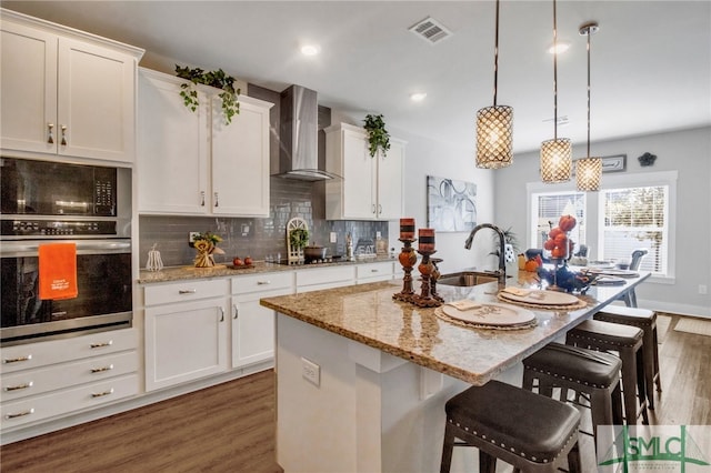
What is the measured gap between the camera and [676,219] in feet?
16.7

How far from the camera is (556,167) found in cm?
244

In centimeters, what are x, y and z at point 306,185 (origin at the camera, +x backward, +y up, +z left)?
(-400, 58, 57)

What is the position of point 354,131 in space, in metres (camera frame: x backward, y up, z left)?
(-4.03, 1.21, 0.01)

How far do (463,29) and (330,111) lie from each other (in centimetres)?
201

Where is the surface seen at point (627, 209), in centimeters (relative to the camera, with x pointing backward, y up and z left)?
(-554, 43, -432)

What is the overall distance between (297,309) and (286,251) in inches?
94.0

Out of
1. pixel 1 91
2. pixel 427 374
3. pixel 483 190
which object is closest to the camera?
pixel 427 374

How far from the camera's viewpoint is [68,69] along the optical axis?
7.15 feet

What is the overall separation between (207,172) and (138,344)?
143 centimetres

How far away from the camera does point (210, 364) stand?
2732 millimetres

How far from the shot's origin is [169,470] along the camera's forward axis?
183 cm

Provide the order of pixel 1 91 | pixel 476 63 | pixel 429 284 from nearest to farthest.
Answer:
pixel 429 284
pixel 1 91
pixel 476 63

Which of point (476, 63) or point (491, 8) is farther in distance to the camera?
point (476, 63)

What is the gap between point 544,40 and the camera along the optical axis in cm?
265

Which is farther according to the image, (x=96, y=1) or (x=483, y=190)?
(x=483, y=190)

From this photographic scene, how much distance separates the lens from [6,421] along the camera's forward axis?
199 cm

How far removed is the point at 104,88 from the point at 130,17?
504mm

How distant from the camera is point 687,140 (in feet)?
16.3

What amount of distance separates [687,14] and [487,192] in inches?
180

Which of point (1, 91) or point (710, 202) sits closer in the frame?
point (1, 91)

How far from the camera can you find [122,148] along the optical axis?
93.0 inches

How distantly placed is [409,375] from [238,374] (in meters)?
2.19
